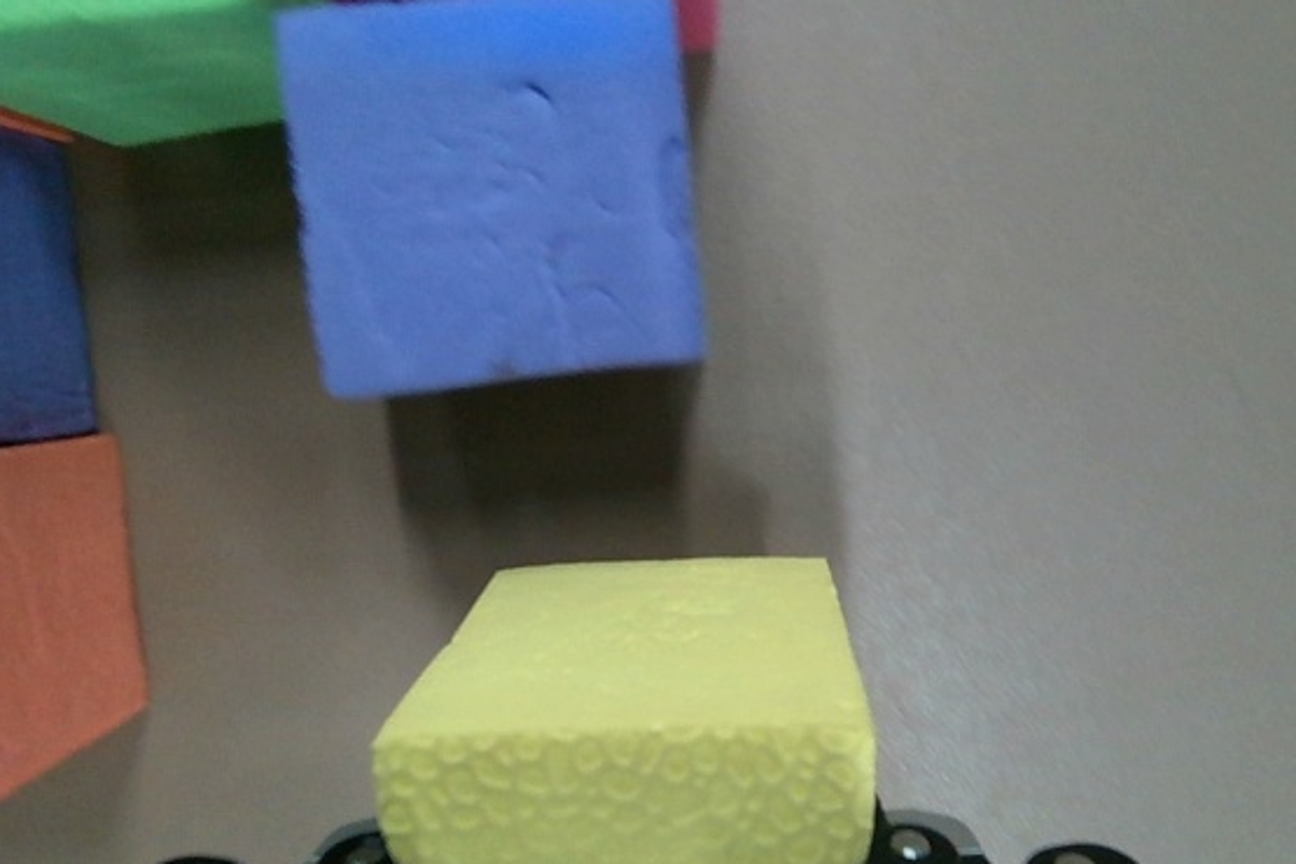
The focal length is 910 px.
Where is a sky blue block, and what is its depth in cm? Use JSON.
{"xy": [491, 166], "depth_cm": 13.5}
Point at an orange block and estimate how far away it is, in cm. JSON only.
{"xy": [29, 122], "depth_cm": 18.1}
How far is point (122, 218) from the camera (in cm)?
19.5
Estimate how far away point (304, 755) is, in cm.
20.3
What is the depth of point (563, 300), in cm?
13.6
